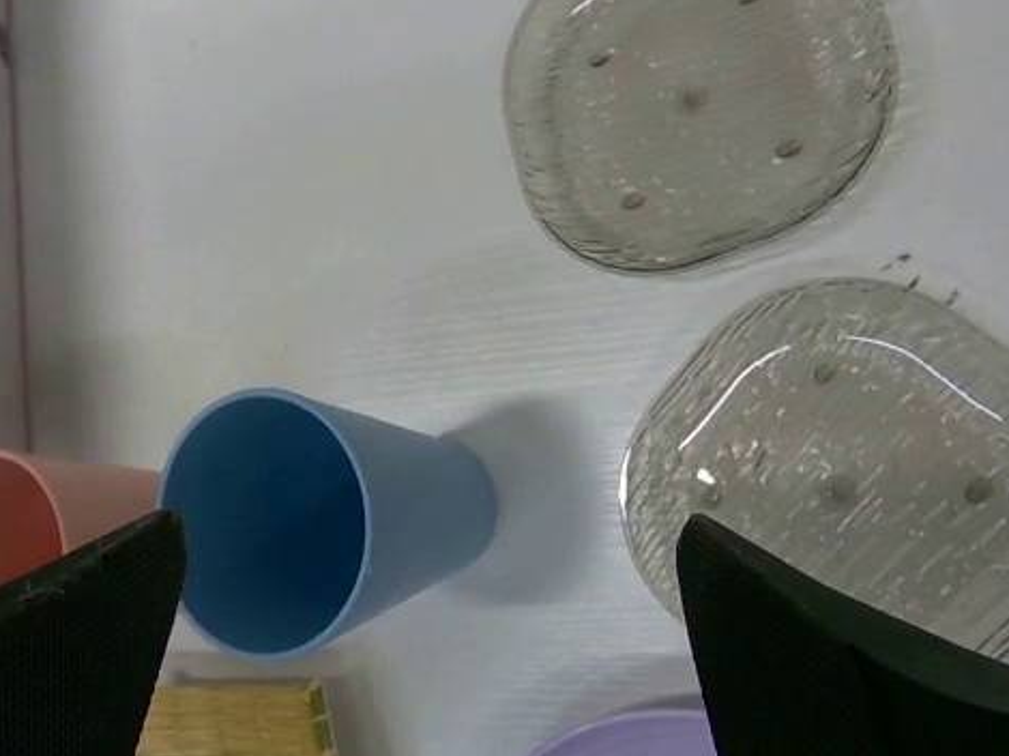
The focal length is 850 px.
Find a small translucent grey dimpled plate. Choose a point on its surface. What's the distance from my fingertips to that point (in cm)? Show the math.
Where the fingertips would meet: at (428, 532), depth ≈ 14.9 cm
Small translucent grey dimpled plate: at (703, 65), depth ≈ 33.8 cm
Ahead = object depth - fingertip depth = 33.8 - 14.9 = 18.9 cm
Right of the fingertips ≈ 10.3 cm
Down from the fingertips ≈ -16.4 cm
Straight-line distance = √(ahead² + right² + down²) = √(18.9² + 10.3² + (-16.4)²) = 27.1 cm
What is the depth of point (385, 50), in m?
0.403
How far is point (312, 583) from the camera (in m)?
0.326
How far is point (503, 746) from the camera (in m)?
0.362
